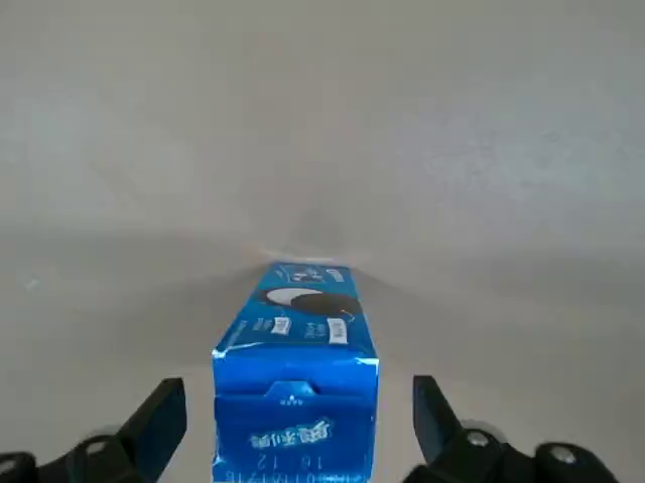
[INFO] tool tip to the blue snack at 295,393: 14 mm
